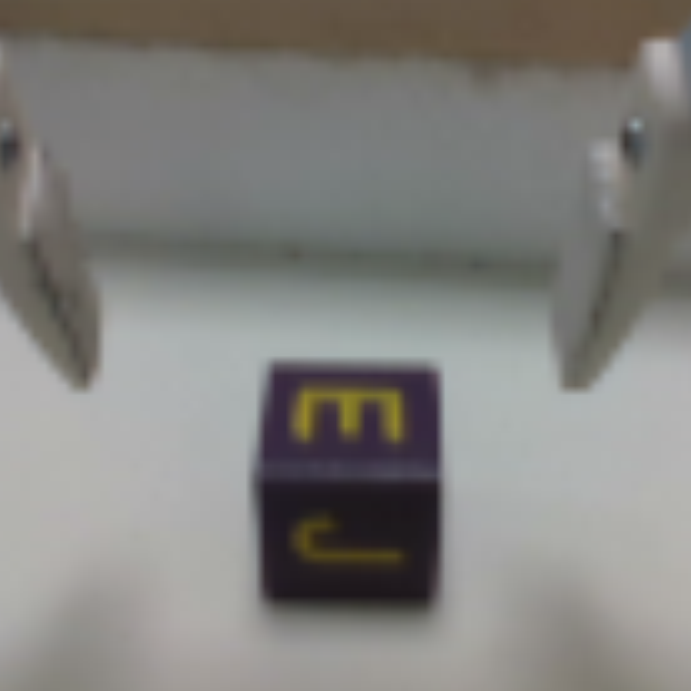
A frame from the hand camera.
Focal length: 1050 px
Query: I'd like the distance from the camera to the point at (x=555, y=145). In cm, please.
Result: Roughly 27.9 cm.
Query: Is it the case that the point at (x=635, y=515) is closer to the camera than the point at (x=295, y=265)? Yes or no?
Result: Yes.
Query: farther from camera: the point at (x=335, y=435) or the point at (x=525, y=5)?
Result: The point at (x=525, y=5).
Query: What depth would a depth sensor at the camera report for the point at (x=355, y=665) in cm?
Result: Roughly 19.9 cm.
Query: Quick one: depth of the point at (x=305, y=45) in cm?
Result: Roughly 26.5 cm.
